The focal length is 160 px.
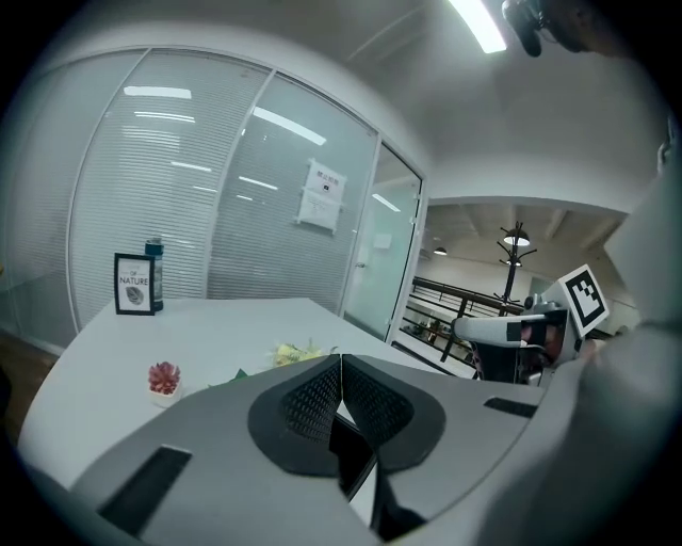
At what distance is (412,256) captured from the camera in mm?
1978

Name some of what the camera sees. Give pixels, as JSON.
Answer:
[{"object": "dark holder", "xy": [352, 460]}]

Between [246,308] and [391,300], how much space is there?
1.818 metres

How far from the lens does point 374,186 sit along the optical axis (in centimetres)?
173.2

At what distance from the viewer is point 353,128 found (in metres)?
1.168

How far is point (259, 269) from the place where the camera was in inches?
40.02

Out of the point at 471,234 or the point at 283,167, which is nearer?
the point at 283,167

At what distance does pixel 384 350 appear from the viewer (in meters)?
0.559

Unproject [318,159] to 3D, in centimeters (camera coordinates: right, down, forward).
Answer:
(-17.6, -88.2, 107.4)

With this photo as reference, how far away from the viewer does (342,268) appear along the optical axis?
4.654 feet

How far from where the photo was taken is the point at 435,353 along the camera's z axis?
1840mm

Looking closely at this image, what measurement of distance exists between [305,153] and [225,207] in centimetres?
68.6

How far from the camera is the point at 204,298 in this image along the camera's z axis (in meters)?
0.819

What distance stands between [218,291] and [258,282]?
0.876ft

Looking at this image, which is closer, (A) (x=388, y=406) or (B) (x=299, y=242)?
(A) (x=388, y=406)

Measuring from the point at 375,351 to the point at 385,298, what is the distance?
1672mm

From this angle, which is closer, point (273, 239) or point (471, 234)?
point (273, 239)

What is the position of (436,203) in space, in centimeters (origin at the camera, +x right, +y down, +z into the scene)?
(134.9, -100.9, 197.4)
